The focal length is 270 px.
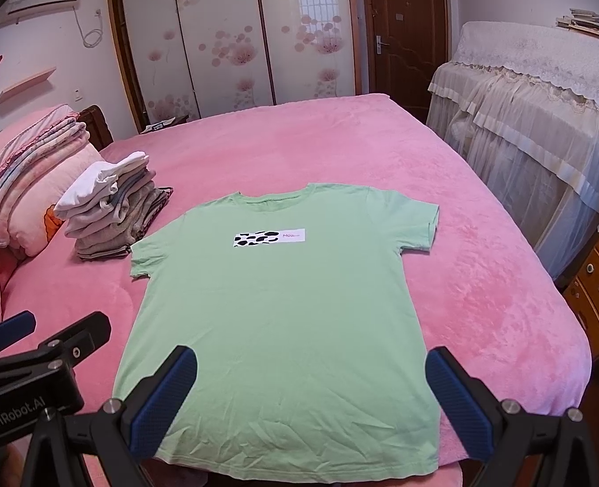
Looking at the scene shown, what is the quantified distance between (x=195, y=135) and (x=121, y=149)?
667 millimetres

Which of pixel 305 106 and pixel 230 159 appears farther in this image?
pixel 305 106

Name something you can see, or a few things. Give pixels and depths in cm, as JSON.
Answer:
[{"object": "light green T-shirt", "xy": [284, 317], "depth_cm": 36.8}]

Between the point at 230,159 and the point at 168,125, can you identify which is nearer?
the point at 230,159

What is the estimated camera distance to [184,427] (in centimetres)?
26.5

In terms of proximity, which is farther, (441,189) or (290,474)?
(441,189)

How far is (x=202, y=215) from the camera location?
59.9cm

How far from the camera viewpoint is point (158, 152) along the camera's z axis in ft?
3.872

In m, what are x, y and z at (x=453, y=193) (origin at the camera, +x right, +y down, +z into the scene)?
(0.349, -0.121, 0.544)

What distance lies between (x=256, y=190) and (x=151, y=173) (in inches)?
11.89

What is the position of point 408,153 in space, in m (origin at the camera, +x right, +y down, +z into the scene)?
(0.312, -0.267, 0.718)

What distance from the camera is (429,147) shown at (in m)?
0.743

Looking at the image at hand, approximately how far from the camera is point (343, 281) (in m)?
0.403

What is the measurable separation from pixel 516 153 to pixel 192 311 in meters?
1.299

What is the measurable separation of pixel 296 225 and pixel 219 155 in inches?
22.41

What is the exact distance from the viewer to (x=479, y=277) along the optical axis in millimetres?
362

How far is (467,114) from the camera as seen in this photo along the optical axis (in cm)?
117.9

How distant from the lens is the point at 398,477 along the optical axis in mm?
208
